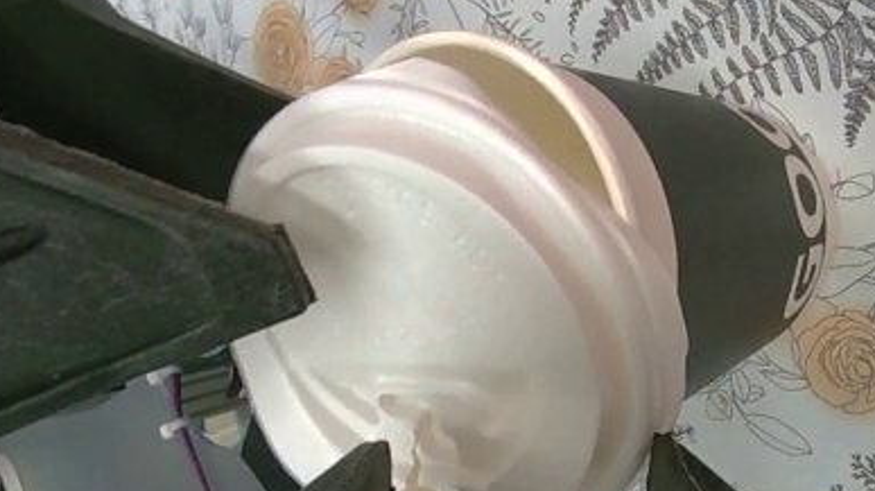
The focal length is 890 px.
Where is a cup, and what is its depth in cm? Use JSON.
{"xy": [543, 247], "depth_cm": 13.0}
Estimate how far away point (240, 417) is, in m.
0.440
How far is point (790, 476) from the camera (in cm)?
24.6
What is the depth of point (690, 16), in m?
0.237
